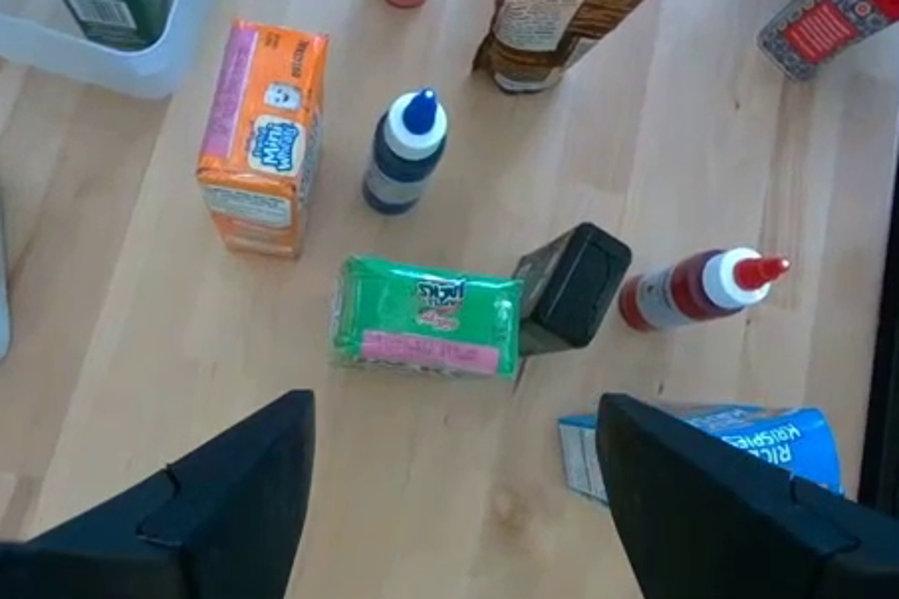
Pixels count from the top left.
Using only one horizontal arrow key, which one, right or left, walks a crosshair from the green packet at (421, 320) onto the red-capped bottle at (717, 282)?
Right.
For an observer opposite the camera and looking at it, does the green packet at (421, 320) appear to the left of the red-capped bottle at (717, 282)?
No.
